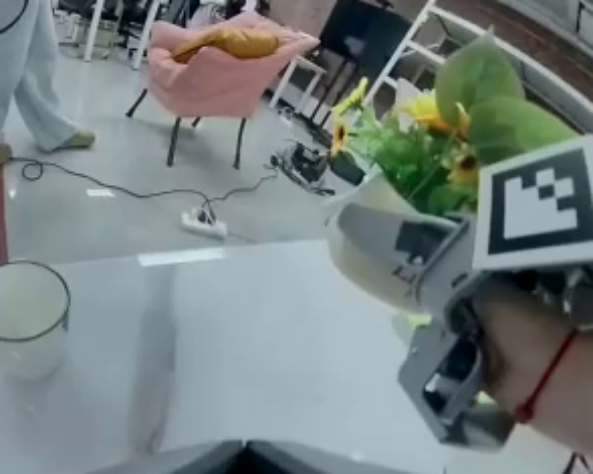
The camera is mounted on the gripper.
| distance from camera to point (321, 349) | 44.4 centimeters. |
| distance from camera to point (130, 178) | 124.0 centimeters. |
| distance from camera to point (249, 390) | 32.4 centimeters. |
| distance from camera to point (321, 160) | 251.4 centimeters. |
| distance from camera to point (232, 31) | 131.2 centimeters. |
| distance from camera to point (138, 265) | 37.0 centimeters. |
